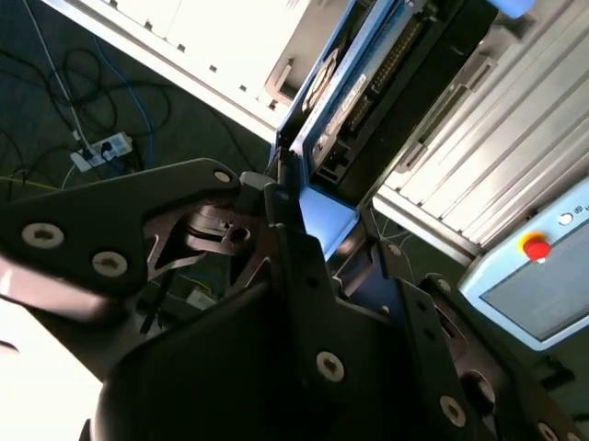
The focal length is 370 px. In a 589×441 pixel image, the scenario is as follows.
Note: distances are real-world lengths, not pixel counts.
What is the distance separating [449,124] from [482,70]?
72 mm

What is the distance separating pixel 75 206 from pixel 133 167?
1407mm

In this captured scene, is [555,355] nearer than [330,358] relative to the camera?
No

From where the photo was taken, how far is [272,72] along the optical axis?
41.1 centimetres

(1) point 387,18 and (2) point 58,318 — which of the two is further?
(1) point 387,18

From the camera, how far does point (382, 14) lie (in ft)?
0.421

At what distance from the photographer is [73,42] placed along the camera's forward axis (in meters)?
1.163

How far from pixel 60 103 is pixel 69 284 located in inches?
58.33

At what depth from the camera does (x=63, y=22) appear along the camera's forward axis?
113.4 cm

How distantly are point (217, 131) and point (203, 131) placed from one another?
0.050 metres

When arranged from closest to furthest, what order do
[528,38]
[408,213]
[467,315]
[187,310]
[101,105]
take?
[467,315] → [528,38] → [408,213] → [101,105] → [187,310]

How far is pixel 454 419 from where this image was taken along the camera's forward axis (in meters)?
0.070

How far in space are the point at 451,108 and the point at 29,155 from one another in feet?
4.935

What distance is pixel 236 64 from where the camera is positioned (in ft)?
1.359

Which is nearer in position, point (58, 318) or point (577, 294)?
point (58, 318)

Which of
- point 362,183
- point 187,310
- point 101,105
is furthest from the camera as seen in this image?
point 187,310

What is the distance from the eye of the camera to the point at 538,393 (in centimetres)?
9.3

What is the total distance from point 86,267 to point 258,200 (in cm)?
6.0

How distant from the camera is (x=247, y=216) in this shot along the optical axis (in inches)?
4.37

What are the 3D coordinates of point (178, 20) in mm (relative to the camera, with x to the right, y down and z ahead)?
(-125, -215, 392)

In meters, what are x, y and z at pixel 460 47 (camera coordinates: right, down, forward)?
(0.053, -0.054, 0.114)

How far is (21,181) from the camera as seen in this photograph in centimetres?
140.7

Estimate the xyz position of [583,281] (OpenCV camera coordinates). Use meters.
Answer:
(0.418, 0.091, 0.519)
